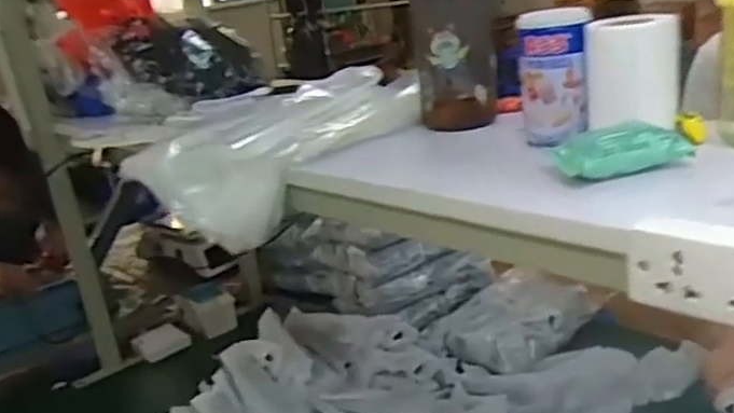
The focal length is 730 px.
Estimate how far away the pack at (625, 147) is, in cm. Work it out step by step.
Opposite edges: (557, 166), (682, 136)
Physical span ≈ 10.4 cm
Span in the image = √((682 - 557)² + (166 - 136)²) = 129 px
Depth = focal length × physical span / span in the image = 730 × 10.4 / 129 = 58.9 cm
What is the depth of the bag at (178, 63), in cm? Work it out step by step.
Opposite edges: (112, 36), (264, 85)
Physical span ≈ 25.2 cm
Span in the image = √((264 - 112)² + (85 - 36)²) = 160 px
Depth = focal length × physical span / span in the image = 730 × 25.2 / 160 = 115.0 cm
